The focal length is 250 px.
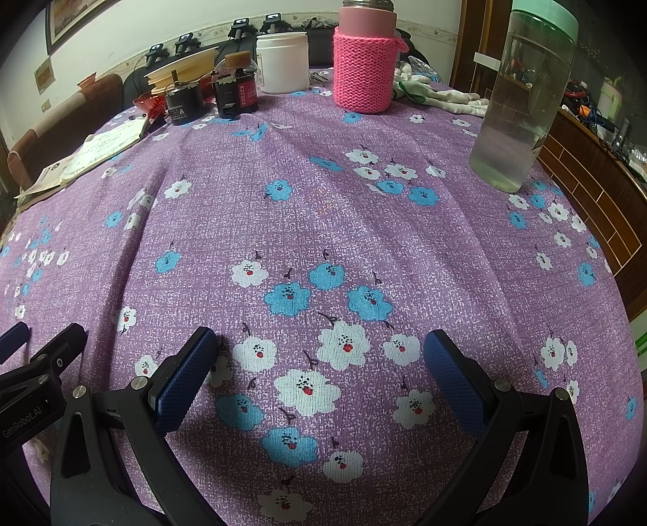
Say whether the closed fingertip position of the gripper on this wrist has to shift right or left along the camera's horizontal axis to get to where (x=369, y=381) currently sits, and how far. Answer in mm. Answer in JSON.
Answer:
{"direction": "right", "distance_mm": 22}

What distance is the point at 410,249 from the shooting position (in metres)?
0.143

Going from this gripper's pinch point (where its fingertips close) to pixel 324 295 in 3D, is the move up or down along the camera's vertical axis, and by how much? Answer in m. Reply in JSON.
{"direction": "up", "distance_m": 0.020}

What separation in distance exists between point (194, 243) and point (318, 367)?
0.110m

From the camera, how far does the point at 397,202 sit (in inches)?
6.63

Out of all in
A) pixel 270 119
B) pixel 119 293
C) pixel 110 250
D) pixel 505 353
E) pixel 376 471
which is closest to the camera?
pixel 376 471

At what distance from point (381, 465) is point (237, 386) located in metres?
0.075

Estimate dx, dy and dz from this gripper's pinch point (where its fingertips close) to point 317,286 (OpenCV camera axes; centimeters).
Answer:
(-0.2, -2.5, 0.2)

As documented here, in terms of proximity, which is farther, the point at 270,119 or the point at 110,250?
the point at 270,119

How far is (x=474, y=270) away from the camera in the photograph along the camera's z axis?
0.439ft

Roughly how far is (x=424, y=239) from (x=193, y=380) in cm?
14.8

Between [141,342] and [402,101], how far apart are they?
0.412m

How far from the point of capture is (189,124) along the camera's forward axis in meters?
0.281

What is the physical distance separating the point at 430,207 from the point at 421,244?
40 mm

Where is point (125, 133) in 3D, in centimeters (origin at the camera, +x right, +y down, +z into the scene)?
(-34.4, -23.3, 29.6)

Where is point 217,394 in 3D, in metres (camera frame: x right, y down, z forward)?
(-0.047, 0.060, 0.098)

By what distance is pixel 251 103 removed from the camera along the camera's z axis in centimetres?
27.1

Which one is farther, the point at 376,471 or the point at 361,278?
the point at 361,278

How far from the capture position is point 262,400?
3.84 inches

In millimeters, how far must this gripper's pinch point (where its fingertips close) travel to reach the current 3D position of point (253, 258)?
57

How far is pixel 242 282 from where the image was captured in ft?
0.435

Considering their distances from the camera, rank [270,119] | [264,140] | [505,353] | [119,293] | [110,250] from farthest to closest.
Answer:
[270,119] → [264,140] → [110,250] → [119,293] → [505,353]

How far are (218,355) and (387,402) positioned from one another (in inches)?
3.27

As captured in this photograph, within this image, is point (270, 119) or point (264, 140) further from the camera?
point (270, 119)

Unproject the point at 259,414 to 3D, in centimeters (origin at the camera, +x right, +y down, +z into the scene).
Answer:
(-2.7, 6.6, 9.4)

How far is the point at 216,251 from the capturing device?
5.70 inches

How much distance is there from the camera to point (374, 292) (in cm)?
12.8
